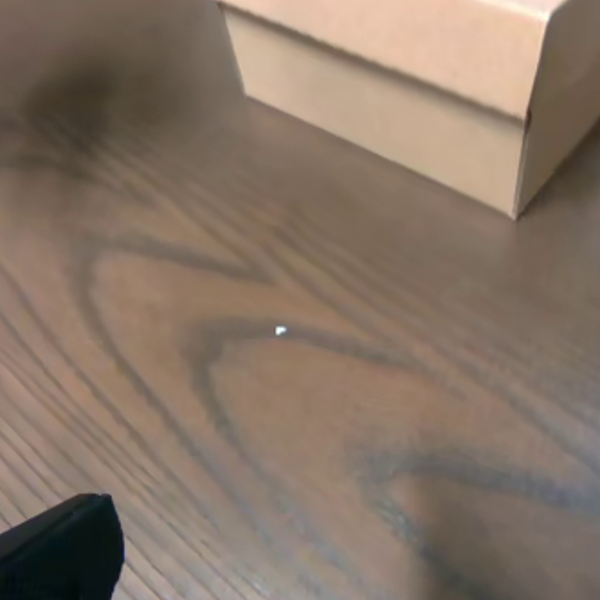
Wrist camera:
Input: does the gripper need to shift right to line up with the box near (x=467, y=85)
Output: yes
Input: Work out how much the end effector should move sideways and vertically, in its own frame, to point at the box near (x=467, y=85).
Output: right 33 mm, up 59 mm
